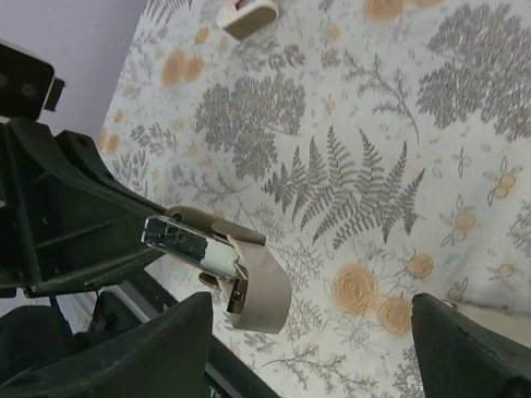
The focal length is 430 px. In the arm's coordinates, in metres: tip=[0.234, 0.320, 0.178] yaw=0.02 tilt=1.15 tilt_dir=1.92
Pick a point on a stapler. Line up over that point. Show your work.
Stapler: at (230, 254)
Going straight down, the gripper lands at: (463, 313)
Offset right in the image ≈ -0.052 m
Offset up in the image ≈ 0.024 m
Image right, in the arm's axes = (cos(yaw), sin(yaw)) = (cos(0.02), sin(0.02)) = (1.000, 0.020)
Image up, in the arm's axes = (-sin(yaw), cos(yaw)) = (-0.020, 1.000)
Move = offset right × image right + offset up × image up = -0.052 × (1.000, 0.020) + 0.024 × (-0.020, 1.000) = (-0.052, 0.023) m
Goal = tip + move = (0.234, 0.320) + (-0.052, 0.023) = (0.182, 0.343) m
Distance to move = √((-0.052)² + 0.023²) = 0.057 m
Already lined up (within 0.02 m)? 0.057 ≥ 0.02, so no
